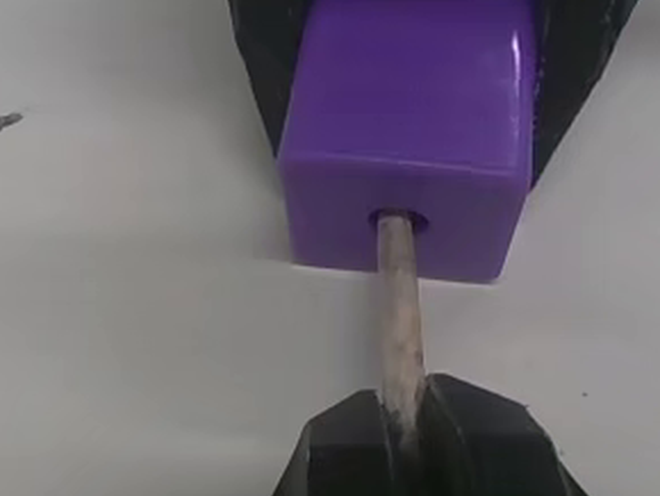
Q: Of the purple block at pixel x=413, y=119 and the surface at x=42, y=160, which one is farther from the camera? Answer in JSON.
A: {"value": "surface at x=42, y=160"}
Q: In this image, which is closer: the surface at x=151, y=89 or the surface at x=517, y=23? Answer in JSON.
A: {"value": "surface at x=517, y=23"}
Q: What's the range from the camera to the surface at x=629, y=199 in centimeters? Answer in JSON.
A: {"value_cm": 12.7}
